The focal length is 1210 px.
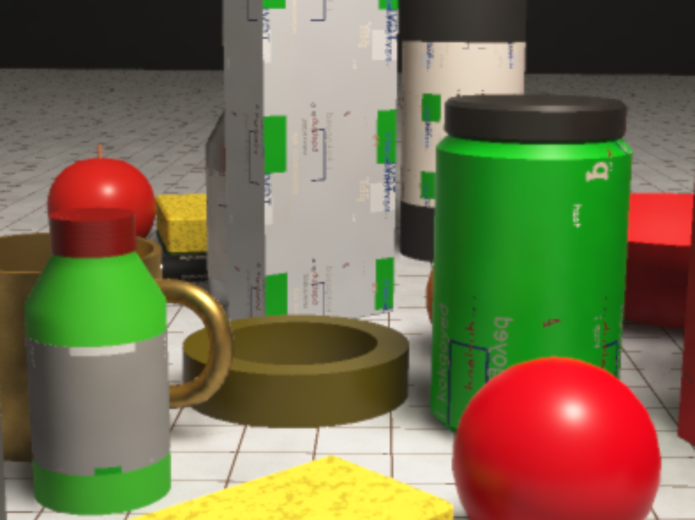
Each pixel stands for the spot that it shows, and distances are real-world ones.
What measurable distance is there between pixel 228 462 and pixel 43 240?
0.14 meters

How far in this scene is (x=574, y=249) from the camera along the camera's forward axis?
473 mm

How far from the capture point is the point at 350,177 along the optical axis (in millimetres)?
687

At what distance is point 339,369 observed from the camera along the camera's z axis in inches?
20.56

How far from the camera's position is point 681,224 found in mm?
804

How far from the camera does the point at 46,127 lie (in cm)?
185.3

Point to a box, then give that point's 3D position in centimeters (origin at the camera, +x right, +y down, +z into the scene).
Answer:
(309, 150), at (-2.1, -6.0, 66.7)

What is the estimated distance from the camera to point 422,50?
0.85 meters

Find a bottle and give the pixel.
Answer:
[97,369]

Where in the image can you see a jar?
[526, 238]

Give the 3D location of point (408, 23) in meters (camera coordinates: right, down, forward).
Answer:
(0.043, -0.166, 0.857)

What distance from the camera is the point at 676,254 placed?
24.74 inches

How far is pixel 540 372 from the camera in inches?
14.78

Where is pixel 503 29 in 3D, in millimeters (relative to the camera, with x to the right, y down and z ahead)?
(108, -159, 837)
